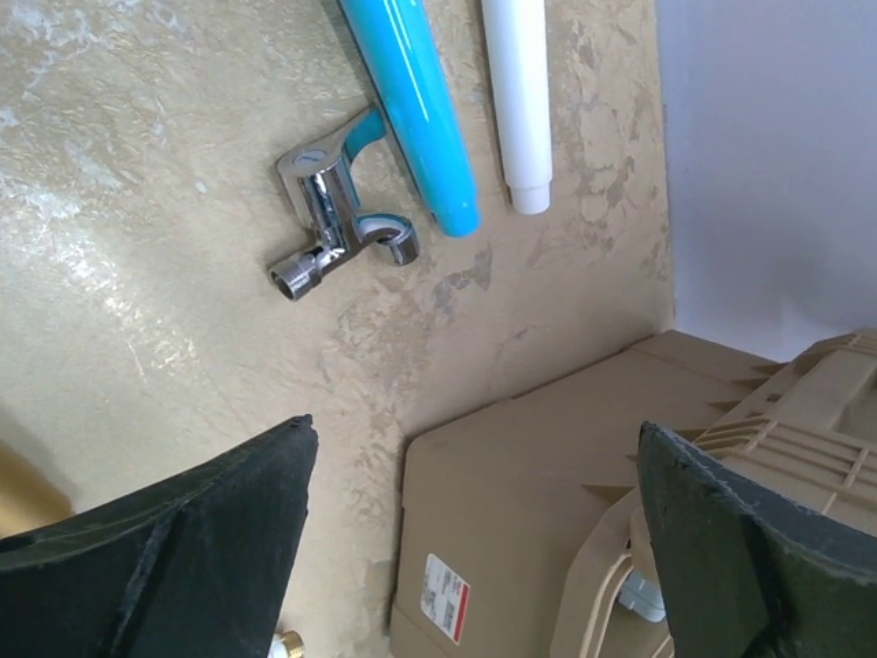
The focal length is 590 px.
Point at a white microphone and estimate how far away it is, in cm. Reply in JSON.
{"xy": [518, 96], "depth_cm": 33.8}
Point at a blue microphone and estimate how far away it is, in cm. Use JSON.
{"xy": [413, 124], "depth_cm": 28.7}
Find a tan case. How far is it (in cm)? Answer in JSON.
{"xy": [536, 521], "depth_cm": 32.5}
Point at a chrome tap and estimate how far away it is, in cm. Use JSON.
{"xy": [330, 226], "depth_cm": 27.4}
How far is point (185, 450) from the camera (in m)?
0.280
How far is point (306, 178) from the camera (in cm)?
25.4
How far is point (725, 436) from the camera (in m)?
0.332
